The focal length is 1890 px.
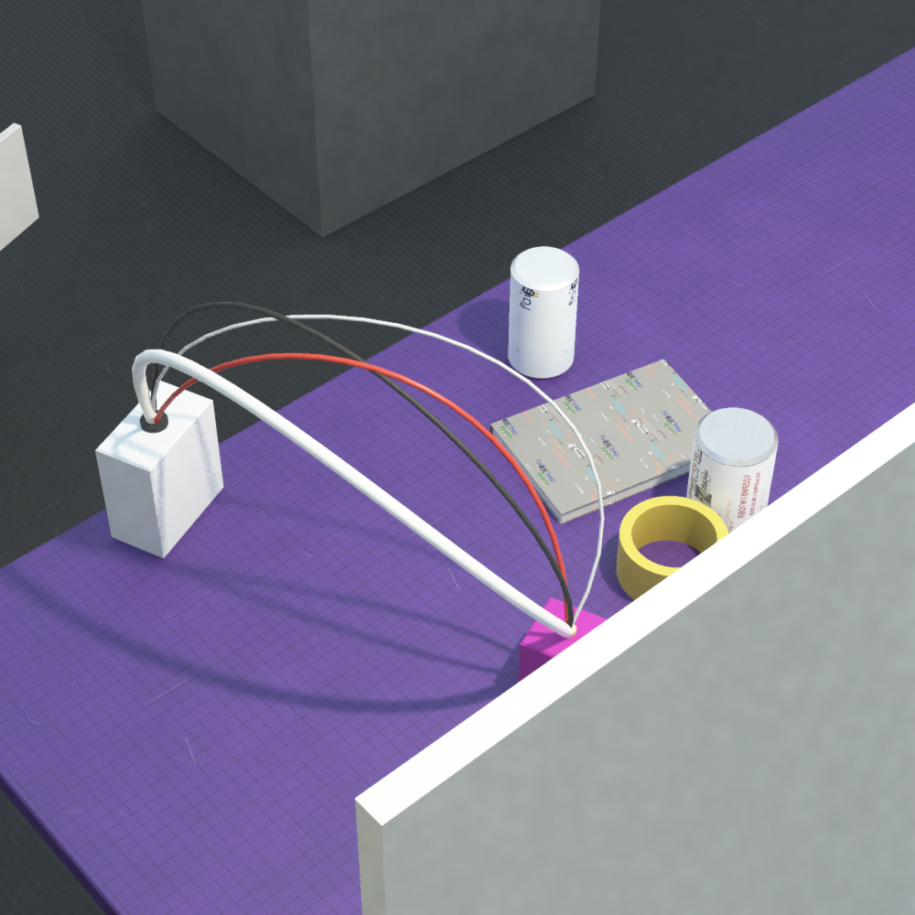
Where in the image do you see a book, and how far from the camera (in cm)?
(618,435), 181.0 cm

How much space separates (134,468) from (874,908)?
28.64 inches

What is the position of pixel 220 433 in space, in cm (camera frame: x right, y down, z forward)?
(-34.2, -3.5, 272.3)

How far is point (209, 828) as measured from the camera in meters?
1.51

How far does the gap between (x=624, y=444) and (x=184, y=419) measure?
42.1 centimetres

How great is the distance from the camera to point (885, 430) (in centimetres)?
107.4

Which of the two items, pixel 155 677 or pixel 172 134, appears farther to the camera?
pixel 172 134

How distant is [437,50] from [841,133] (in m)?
0.96

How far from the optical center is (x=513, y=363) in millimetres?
1887

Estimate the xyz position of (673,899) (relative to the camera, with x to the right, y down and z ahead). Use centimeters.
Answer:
(14.0, 28.6, 121.9)

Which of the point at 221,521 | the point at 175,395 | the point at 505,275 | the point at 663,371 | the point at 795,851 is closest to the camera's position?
the point at 795,851

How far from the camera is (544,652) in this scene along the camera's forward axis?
157.1 centimetres

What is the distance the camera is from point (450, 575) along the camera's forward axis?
1.70 meters

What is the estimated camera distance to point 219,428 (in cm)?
272.9

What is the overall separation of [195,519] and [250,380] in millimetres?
1072

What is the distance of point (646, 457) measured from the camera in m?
1.79

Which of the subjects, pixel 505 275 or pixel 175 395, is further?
pixel 505 275

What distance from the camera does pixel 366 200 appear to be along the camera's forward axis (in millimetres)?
3055
